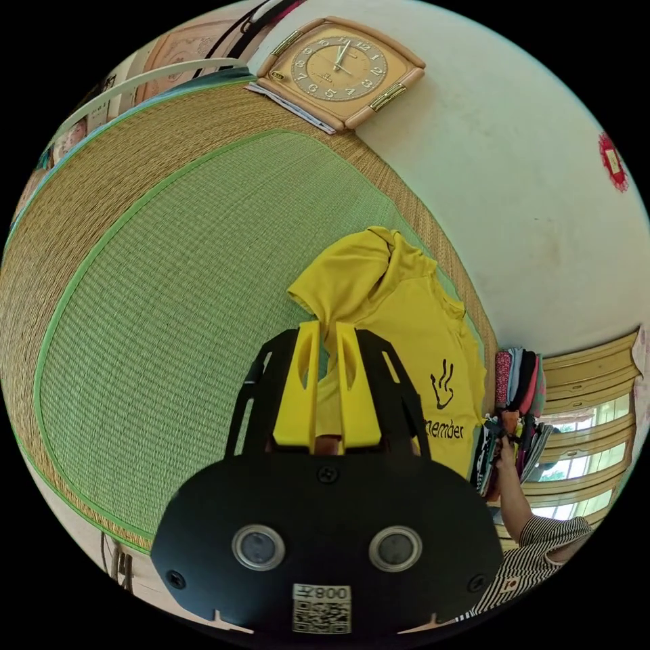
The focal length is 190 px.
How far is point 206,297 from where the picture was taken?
0.663 feet

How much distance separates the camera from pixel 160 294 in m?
0.168

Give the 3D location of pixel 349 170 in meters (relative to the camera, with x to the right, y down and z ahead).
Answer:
(0.062, -0.444, 0.417)

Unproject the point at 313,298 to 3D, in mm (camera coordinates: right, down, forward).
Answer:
(-20, -46, 265)

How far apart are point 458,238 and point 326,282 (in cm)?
88.1

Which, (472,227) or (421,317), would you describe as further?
(472,227)

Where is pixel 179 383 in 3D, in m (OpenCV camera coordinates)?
(-0.164, 0.058, 0.169)

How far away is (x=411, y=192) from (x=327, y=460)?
0.936 meters

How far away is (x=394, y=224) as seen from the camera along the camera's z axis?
472 mm

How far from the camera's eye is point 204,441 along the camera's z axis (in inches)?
6.71

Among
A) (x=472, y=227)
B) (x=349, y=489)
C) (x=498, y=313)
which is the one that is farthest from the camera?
(x=498, y=313)

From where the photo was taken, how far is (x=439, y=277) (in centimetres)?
59.6

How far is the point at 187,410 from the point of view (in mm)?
168

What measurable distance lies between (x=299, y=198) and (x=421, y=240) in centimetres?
46.6

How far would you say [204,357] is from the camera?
0.191 m

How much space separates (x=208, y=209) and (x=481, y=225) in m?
1.019

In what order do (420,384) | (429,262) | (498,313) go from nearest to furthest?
(420,384)
(429,262)
(498,313)

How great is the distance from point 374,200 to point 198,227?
1.462 feet

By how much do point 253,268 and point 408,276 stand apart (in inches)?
14.86

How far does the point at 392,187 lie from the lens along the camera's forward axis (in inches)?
21.25

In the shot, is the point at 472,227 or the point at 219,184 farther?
the point at 472,227

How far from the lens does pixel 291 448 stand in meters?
0.061

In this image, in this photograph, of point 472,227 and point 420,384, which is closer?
point 420,384
